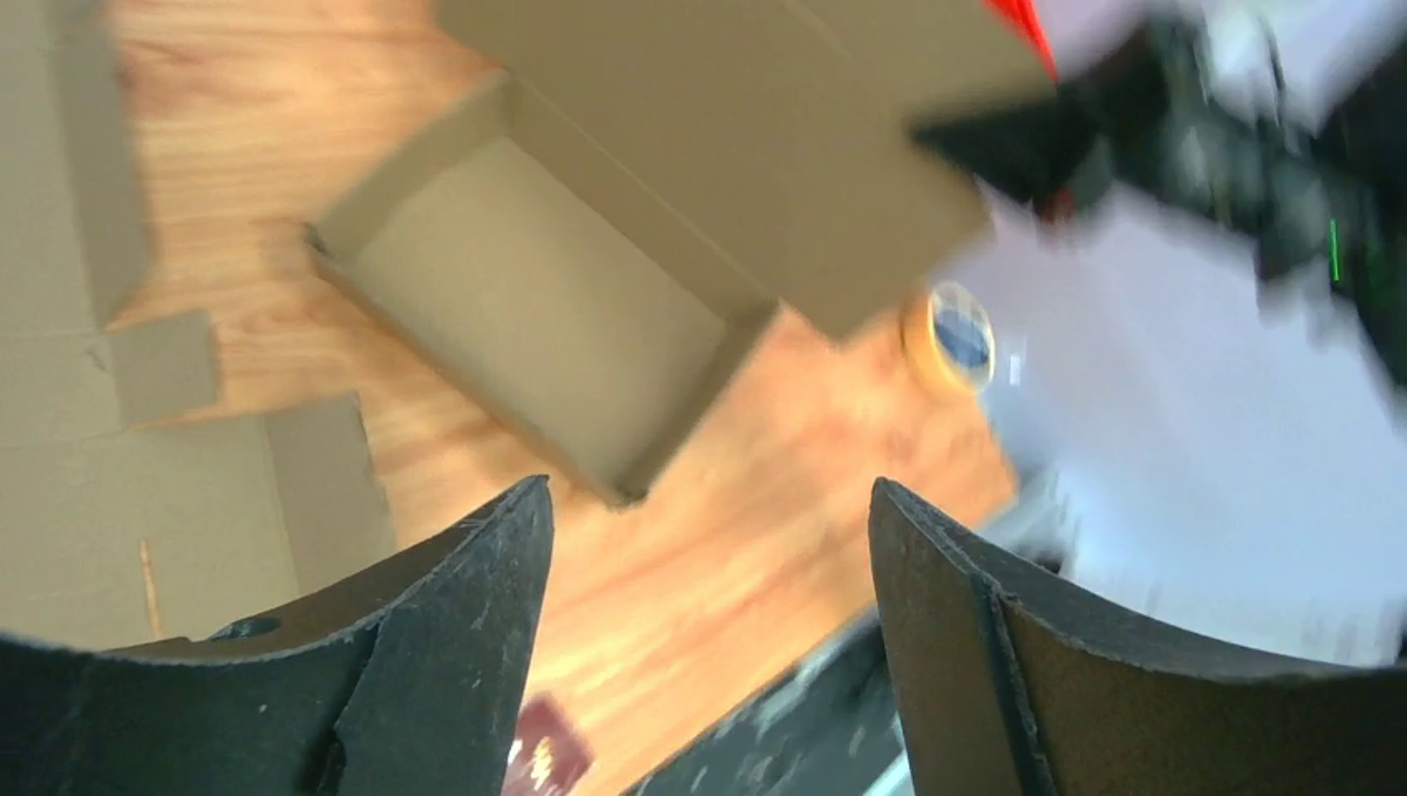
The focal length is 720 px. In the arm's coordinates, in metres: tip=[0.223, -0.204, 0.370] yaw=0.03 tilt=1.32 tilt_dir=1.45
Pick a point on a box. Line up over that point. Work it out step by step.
Box: at (676, 181)
Where the gripper would land: (400, 624)
Gap right in the picture ≈ 0.109 m
Gap up in the picture ≈ 0.287 m
Picture right, in the arm's axes = (cos(yaw), sin(yaw)) = (cos(0.03), sin(0.03)) = (1.000, 0.030)
Picture up, in the arm's axes = (-sin(yaw), cos(yaw)) = (-0.030, 1.000)
Move = gap right × picture right + gap up × picture up = 0.109 × (1.000, 0.030) + 0.287 × (-0.030, 1.000) = (0.100, 0.290) m
Goal = tip + move = (0.223, -0.204) + (0.100, 0.290) = (0.323, 0.086) m
Distance to move = √(0.100² + 0.290²) = 0.307 m
Lined up before moving (within 0.02 m)? 0.307 ≥ 0.02, so no
